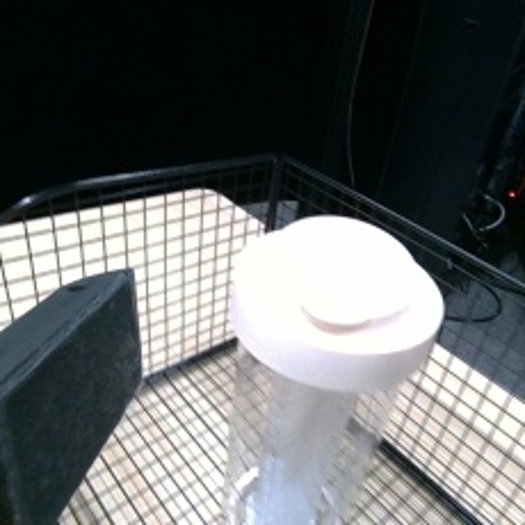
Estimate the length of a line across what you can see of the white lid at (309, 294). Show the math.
Physical size ~ 7.8 cm
Endpoints: (237, 270), (434, 336)
Apparent size = sqrt((434 - 237)**2 + (336 - 270)**2) = 208 px
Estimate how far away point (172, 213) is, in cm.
58.3
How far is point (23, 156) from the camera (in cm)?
106.6
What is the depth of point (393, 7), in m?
1.432
